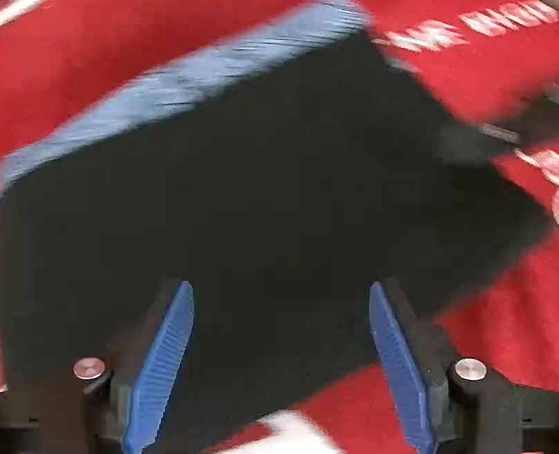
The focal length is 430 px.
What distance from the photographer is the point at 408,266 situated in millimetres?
180

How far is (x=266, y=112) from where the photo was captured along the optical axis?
0.217 meters

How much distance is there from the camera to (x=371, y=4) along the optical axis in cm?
33.7

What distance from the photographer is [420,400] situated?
0.072 meters

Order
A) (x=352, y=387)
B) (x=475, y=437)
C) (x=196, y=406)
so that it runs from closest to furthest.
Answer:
1. (x=475, y=437)
2. (x=196, y=406)
3. (x=352, y=387)

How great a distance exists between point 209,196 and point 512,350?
0.188 meters

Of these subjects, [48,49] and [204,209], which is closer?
[204,209]

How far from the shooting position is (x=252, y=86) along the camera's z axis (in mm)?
223

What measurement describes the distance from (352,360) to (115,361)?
113 mm

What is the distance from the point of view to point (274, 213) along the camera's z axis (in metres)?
0.197

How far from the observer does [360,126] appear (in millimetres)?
209

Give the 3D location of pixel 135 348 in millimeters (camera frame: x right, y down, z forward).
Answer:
(-30, 26, 84)

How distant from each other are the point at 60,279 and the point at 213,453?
12.2cm

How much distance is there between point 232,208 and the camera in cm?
20.0

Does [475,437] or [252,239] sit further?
[252,239]

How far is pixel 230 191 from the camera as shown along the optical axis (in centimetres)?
20.3

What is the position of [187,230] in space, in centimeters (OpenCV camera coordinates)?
(-4.3, 0.2, 19.8)

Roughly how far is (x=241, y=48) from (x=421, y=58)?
0.167m

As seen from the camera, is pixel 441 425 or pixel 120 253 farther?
pixel 120 253

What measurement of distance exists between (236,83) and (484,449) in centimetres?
21.2

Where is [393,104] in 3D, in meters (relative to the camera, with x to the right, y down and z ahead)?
(0.061, -0.064, 0.213)

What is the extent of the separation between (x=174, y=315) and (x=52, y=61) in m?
0.266

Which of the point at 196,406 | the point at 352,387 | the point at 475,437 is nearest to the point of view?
the point at 475,437
